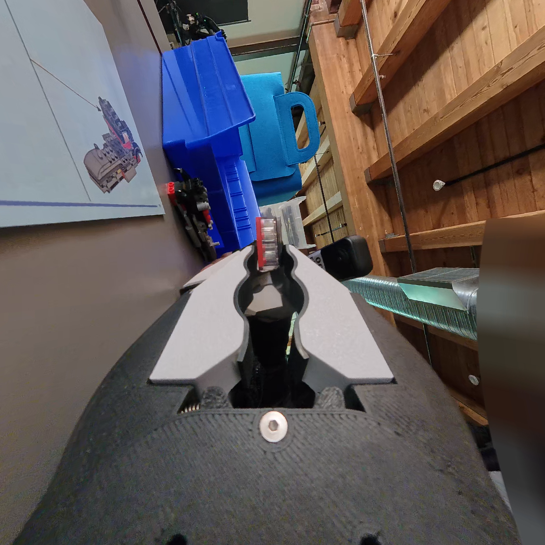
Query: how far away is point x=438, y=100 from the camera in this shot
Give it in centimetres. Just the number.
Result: 266.9
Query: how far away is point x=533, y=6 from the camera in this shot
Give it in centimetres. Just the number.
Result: 176.4
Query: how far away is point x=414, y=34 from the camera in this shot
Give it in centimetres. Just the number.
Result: 262.0
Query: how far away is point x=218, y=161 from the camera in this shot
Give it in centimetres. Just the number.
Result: 52.6
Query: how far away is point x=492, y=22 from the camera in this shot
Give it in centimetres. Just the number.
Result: 202.6
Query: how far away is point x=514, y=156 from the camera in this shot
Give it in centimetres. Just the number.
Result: 205.6
